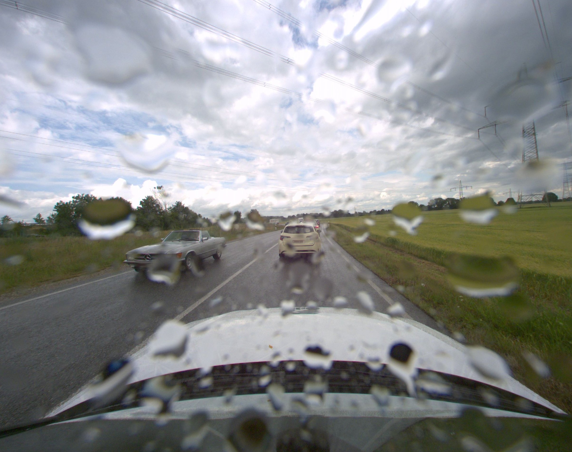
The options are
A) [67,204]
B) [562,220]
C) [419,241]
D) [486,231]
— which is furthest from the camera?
[67,204]

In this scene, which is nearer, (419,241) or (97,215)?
(419,241)

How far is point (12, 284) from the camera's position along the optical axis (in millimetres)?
7042

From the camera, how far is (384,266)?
721cm

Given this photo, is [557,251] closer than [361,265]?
No

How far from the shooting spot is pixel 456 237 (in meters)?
16.6

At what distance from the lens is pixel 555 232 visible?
15844mm

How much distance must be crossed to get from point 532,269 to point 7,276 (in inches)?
624

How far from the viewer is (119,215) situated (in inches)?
2774

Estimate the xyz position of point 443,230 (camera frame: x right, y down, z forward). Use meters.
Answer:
(17.23, 0.42, 24.31)

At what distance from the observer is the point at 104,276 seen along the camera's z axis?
23.9 ft

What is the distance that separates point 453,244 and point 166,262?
14152 millimetres

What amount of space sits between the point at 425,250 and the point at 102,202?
83184 mm

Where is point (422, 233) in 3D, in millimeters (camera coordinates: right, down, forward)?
(12463, 696, 20436)

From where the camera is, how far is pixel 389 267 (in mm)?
6986

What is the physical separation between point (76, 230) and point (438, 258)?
78.3 metres

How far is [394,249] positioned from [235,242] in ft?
36.9

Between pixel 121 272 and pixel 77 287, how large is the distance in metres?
1.82

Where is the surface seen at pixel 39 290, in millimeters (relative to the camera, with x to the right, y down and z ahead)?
(-5872, 1525, 5903)

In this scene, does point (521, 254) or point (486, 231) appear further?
point (486, 231)

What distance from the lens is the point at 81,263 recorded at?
32.7ft

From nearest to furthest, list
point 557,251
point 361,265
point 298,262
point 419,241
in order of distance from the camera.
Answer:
point 361,265, point 298,262, point 557,251, point 419,241

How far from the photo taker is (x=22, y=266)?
9.34 m
